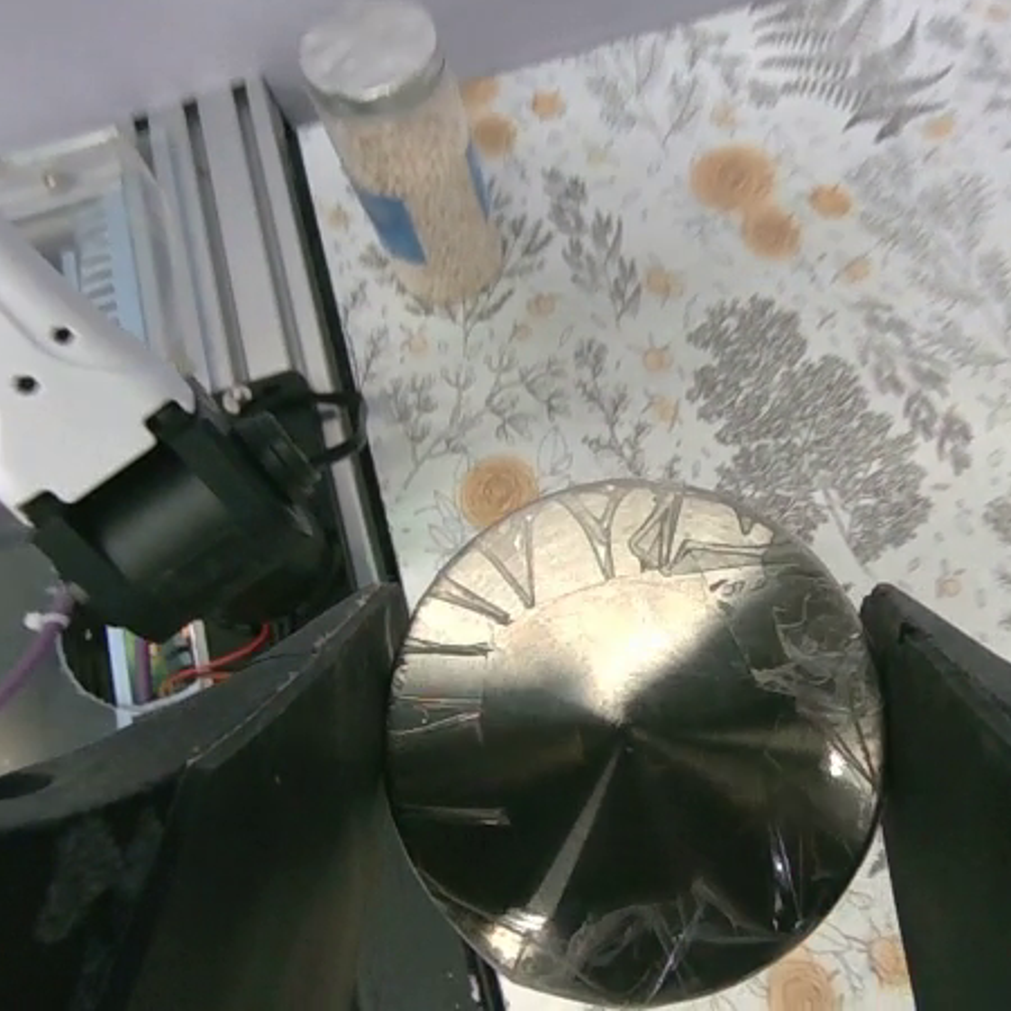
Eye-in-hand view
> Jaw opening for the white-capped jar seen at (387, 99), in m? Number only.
0.055
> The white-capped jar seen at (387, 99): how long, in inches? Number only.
6.0
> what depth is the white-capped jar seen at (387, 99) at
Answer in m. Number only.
0.379
